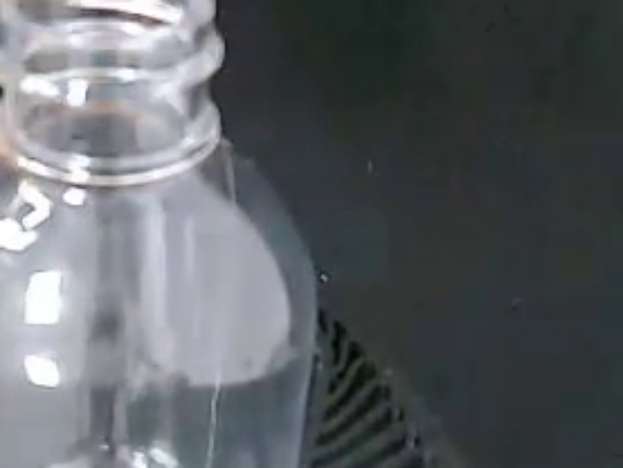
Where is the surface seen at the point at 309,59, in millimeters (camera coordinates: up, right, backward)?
(37, 0, -219)

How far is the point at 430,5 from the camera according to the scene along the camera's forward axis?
22.3 cm

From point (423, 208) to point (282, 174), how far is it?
3.2 centimetres

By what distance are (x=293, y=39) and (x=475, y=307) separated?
2.80 inches

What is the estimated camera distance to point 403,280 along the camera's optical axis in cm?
23.0

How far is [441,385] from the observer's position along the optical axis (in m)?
0.23

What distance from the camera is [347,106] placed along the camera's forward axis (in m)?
0.22

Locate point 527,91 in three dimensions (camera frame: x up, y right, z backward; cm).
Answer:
(3.1, 4.6, -23.0)

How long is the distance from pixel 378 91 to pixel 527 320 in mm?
61

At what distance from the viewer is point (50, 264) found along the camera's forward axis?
4.17 inches

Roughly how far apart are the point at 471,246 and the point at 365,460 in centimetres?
13.2

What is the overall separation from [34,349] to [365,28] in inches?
5.30

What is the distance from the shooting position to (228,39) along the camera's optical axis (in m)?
0.21

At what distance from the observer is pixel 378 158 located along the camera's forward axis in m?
0.23

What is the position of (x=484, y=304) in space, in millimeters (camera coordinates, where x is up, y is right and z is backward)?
(-15, 37, -234)

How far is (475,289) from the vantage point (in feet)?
0.77

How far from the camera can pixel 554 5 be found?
229mm
